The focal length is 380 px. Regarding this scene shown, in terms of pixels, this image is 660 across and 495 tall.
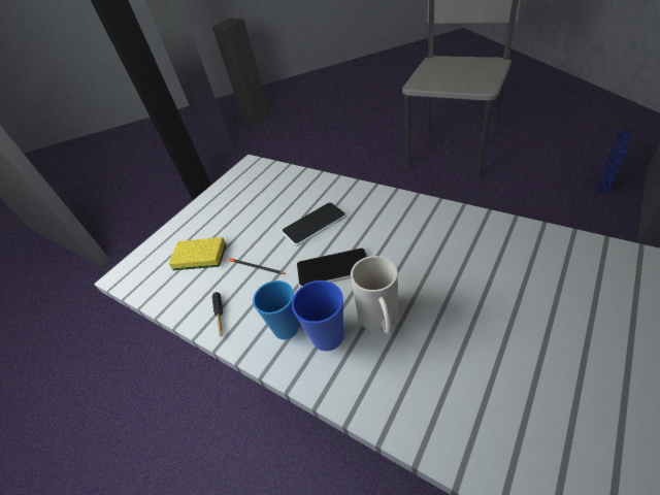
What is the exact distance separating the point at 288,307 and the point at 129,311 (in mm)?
1407

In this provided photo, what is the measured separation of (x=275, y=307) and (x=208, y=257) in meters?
0.23

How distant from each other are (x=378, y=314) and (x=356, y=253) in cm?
19.1

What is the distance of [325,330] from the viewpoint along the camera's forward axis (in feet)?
1.95

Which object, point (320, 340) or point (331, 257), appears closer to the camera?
point (320, 340)

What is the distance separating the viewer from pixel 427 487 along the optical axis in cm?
109.6

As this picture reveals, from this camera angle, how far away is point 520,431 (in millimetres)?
524

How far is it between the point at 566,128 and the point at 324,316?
221.5 centimetres

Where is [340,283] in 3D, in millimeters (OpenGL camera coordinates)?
(21, -70, -752)

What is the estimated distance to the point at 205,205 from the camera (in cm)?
100.1

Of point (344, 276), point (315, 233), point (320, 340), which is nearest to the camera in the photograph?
point (320, 340)

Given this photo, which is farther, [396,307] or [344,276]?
[344,276]

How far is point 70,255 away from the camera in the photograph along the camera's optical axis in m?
2.08

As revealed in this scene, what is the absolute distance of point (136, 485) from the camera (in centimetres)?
121.6

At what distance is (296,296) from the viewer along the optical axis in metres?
0.61

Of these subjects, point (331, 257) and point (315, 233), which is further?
point (315, 233)

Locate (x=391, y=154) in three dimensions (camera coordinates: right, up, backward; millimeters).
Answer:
(367, 558, -2301)

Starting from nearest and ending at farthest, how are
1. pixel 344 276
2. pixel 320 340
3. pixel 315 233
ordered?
pixel 320 340 → pixel 344 276 → pixel 315 233

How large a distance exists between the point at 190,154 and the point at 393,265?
67.12 inches

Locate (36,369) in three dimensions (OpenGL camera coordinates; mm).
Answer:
(-1210, -504, -1587)

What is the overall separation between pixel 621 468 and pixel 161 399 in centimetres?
138.0

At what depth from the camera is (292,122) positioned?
2.78 metres

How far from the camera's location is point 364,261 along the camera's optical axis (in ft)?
2.09
